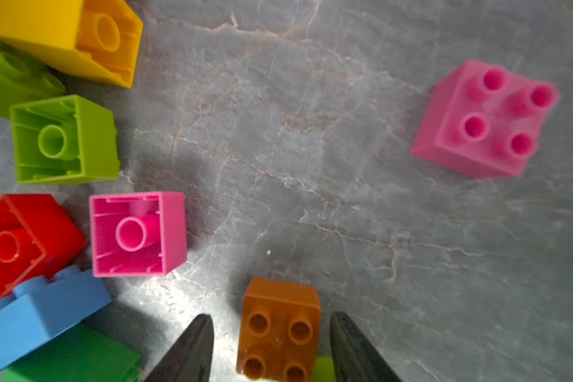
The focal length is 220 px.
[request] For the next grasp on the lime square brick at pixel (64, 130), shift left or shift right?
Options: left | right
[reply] left
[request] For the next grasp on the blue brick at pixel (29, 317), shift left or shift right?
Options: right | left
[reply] left
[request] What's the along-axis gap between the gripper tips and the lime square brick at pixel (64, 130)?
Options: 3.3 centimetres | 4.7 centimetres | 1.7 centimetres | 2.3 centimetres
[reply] 3.3 centimetres
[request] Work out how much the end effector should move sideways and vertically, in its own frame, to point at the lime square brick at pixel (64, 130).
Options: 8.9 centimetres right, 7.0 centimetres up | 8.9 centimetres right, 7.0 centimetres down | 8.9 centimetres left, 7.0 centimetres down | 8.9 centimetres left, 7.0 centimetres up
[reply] 8.9 centimetres left, 7.0 centimetres up
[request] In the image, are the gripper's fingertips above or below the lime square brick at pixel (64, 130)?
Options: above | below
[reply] below
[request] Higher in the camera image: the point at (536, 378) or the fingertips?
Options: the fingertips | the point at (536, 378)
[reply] the fingertips
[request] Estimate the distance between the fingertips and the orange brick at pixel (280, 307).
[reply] 1.3 centimetres
